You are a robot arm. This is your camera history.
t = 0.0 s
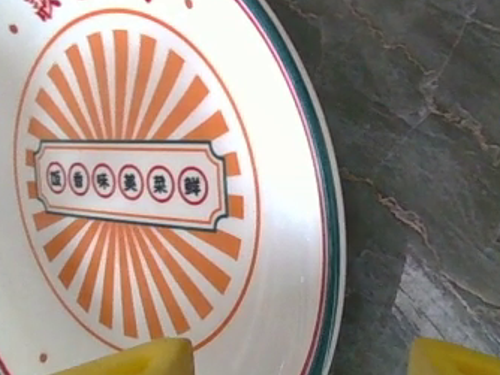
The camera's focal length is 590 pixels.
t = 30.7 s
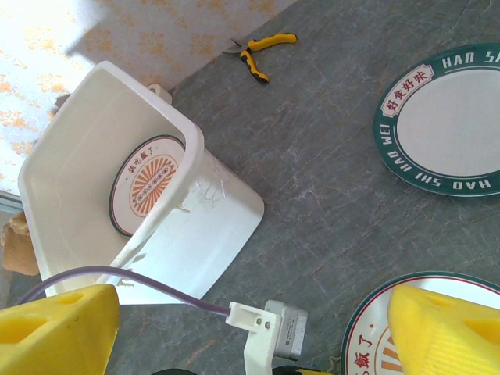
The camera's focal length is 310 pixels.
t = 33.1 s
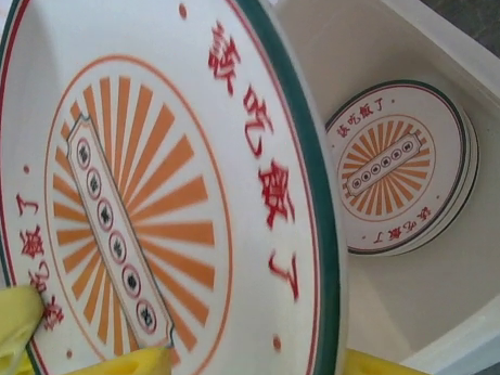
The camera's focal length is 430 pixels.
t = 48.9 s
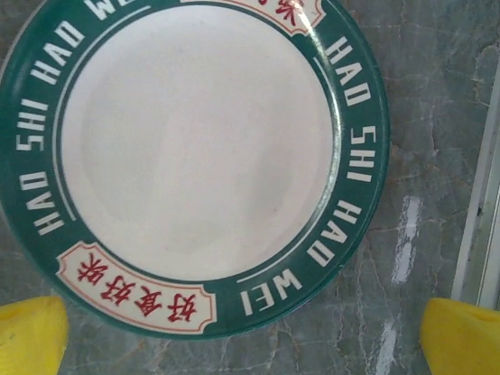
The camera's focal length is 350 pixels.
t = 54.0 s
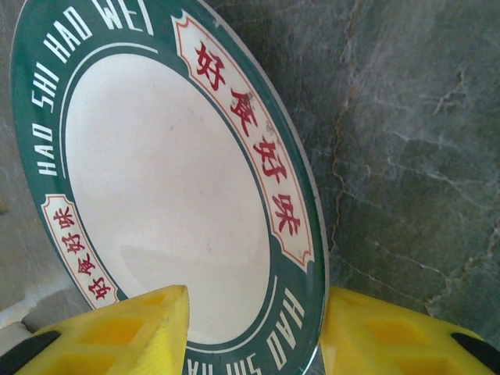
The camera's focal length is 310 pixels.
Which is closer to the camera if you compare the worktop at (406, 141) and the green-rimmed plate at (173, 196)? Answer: worktop
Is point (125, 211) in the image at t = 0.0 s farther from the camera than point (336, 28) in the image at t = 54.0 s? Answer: Yep
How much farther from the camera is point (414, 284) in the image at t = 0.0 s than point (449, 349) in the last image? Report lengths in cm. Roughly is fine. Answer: 8
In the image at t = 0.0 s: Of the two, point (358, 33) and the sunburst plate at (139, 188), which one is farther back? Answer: sunburst plate at (139, 188)
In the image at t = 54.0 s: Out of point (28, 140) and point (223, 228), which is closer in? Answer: point (223, 228)
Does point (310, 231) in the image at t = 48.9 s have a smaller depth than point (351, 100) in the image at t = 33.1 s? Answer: Yep
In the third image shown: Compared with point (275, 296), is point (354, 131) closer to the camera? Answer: Nope
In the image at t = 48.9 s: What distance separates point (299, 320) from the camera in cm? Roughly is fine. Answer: 17
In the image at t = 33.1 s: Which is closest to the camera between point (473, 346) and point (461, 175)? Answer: point (473, 346)
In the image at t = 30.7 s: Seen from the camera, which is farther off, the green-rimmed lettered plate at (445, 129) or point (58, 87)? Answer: point (58, 87)
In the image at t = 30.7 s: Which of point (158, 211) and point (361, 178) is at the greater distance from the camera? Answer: point (361, 178)
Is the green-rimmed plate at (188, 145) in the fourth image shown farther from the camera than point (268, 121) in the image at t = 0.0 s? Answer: Yep
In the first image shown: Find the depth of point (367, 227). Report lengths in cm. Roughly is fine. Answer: 15
